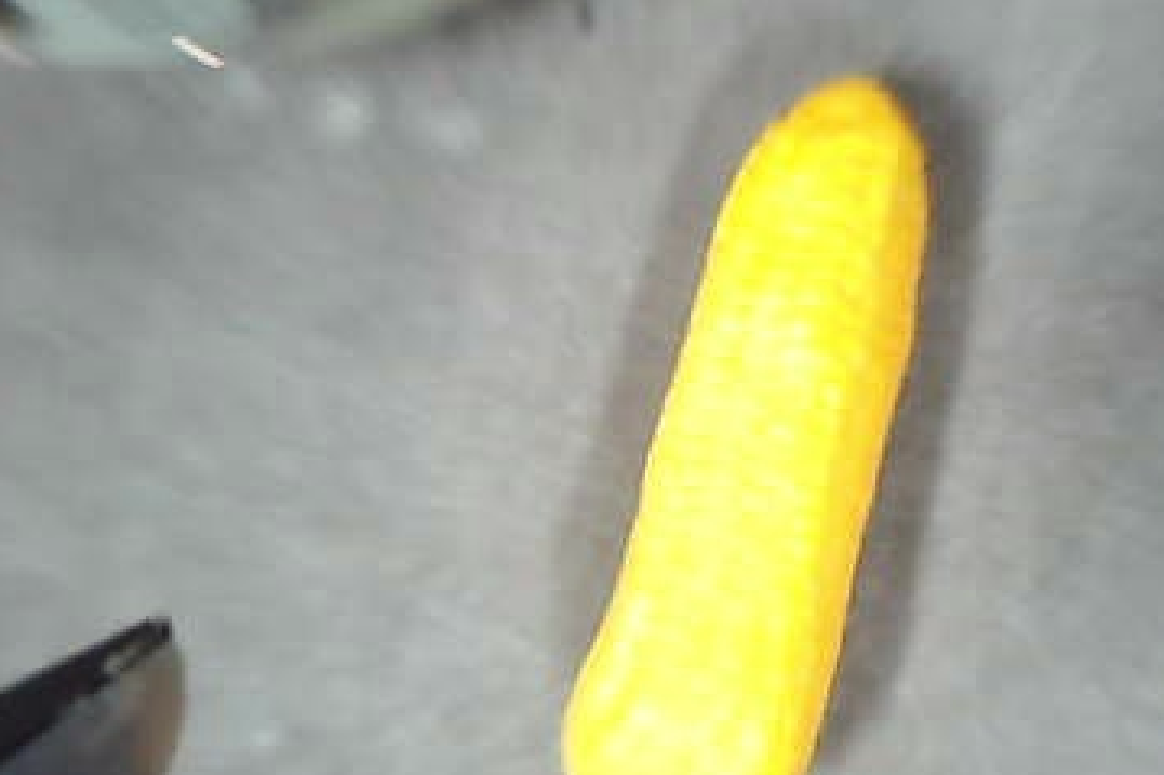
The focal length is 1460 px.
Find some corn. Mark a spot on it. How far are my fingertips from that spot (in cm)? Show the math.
Where the fingertips would meet: pixel (715, 660), depth ≈ 13.4 cm
Corn: pixel (757, 465), depth ≈ 24.1 cm
Forward = object depth - fingertip depth = 24.1 - 13.4 = 10.7 cm
Right of the fingertips ≈ 0.7 cm
Down from the fingertips ≈ -1.1 cm
Distance = sqrt(forward^2 + right^2 + down^2) = sqrt(10.7^2 + 0.7^2 + (-1.1)^2) = 10.8 cm
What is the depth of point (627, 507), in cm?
28.3
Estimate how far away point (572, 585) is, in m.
0.284
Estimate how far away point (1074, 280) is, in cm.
26.5
